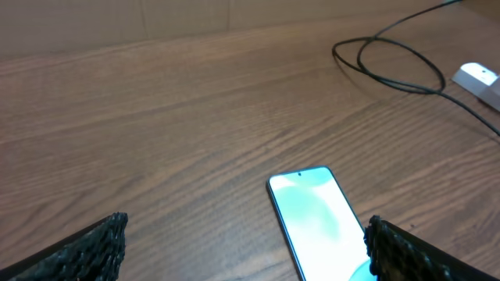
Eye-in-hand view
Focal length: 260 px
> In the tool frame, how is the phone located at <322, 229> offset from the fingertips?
6.8cm to the right, 10.7cm down, 10.7cm forward
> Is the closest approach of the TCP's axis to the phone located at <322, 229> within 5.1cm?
no
